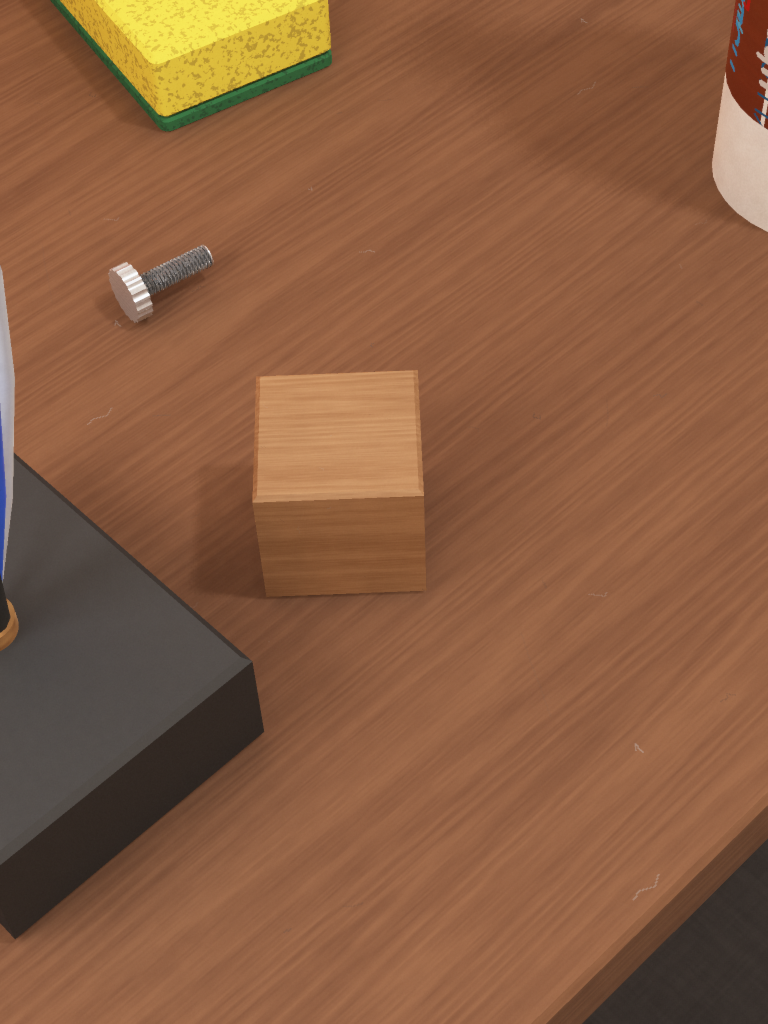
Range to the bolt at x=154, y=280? approx. 565 millimeters
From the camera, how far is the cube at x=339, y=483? approx. 465 millimeters
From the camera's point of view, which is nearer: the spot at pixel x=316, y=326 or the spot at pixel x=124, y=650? the spot at pixel x=124, y=650
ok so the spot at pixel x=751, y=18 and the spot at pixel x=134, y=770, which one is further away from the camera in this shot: the spot at pixel x=751, y=18
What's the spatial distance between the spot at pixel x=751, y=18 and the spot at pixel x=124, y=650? approx. 278 millimeters
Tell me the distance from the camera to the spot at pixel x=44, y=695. approx. 435 millimeters
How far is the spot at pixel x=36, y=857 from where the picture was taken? approx. 419 millimeters
